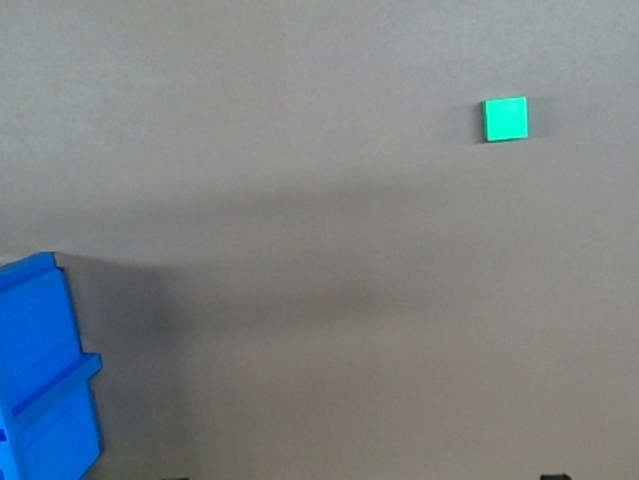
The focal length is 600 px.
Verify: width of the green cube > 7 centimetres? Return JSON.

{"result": false}

